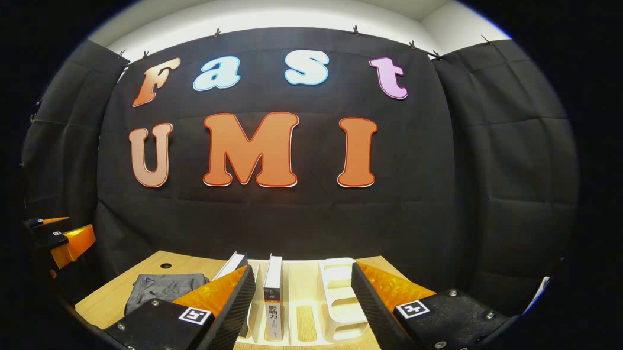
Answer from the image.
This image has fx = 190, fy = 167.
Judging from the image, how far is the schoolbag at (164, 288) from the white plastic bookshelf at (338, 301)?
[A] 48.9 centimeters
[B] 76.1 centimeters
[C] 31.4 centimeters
A
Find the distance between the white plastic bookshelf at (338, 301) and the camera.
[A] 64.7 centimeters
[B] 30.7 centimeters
B
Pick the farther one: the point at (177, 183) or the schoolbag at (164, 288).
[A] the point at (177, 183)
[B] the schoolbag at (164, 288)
A
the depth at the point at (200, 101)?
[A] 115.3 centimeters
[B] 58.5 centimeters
B
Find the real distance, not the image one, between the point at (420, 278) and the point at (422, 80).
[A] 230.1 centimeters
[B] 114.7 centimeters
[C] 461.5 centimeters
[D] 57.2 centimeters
B
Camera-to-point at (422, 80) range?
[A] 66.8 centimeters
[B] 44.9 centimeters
A
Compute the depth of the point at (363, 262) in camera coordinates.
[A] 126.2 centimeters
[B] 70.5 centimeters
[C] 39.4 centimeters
B
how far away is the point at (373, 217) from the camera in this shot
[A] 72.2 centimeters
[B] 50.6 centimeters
A
